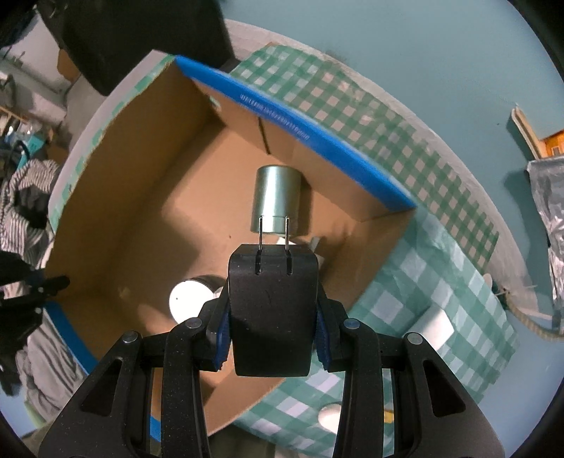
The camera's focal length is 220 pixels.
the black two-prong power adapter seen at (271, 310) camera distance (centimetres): 8
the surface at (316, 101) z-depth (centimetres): 60
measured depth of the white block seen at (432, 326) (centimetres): 18
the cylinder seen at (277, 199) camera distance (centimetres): 19
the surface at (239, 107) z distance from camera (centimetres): 16
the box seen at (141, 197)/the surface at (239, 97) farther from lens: box seen at (141, 197)
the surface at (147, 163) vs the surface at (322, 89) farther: surface at (322, 89)
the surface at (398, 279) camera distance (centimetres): 22
